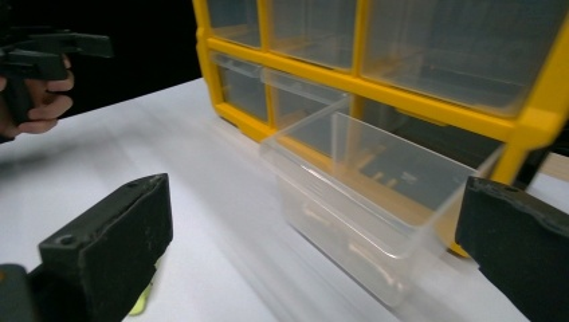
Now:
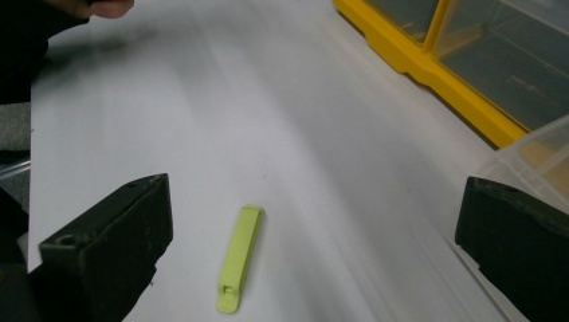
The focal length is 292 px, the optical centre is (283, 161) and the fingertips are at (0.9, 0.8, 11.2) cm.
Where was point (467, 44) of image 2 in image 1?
[298, 120]
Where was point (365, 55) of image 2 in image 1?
[240, 139]
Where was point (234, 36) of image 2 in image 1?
[143, 140]
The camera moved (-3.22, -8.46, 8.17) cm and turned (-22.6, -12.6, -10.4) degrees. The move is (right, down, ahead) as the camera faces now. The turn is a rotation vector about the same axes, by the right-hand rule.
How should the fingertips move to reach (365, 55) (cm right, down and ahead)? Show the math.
Same point in image 1: (240, 139)
Lens distortion: small
With the camera's turn undone = (240, 139) rotated by (22.6, 12.6, 10.4) degrees = (320, 11)
Disparity in x = 320 - 365 = -45 px
Pixels from centre = 320 - 283 = 37 px
Depth = (focal length * move right - pixels from centre * move ahead) / disparity = (292 * (-3.22) - 37 * 8.17) / (-45) = (-940.24 - 302.29) / (-45) = -1242.53 / (-45) = 27.6 cm
Right of the camera = (x - centre x) * depth / focal length = (365 - 283) * 27.6 / 292 = 7.8 cm
Down from the camera = (y - centre y) * depth / focal length = (55 - 161) * 27.6 / 292 = -10.0 cm
From the fingertips = (right, down, depth) - fingertips = (7.8, -10.0, 27.6) - (0.9, 0.8, 11.2) = (6.9, -10.8, 16.4) cm
If I closed now, would that point be between the fingertips? no
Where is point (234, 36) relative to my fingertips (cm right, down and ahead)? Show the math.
Same point in image 1: (143, 140)
Lens distortion: small
With the camera's turn undone = (143, 140) rotated by (22.6, 12.6, 10.4) degrees = (221, -1)
Disparity in y = -1 - 36 = -37 px
Pixels from centre = -1 - 161 = -162 px
Depth = (focal length * move down - pixels from centre * move ahead) / disparity = (292 * (-8.46) - (-162) * 8.17) / (-37) = (-2470.32 - (-1323.54)) / (-37) = -1146.78 / (-37) = 31.0 cm
Right of the camera = (x - centre x) * depth / focal length = (234 - 283) * 31.0 / 292 = -5.2 cm
Down from the camera = (y - centre y) * depth / focal length = (36 - 161) * 31.0 / 292 = -13.3 cm
From the fingertips = (right, down, depth) - fingertips = (-5.2, -13.3, 31.0) - (0.9, 0.8, 11.2) = (-6.1, -14.1, 19.8) cm
If I closed now, would that point be between the fingertips? no
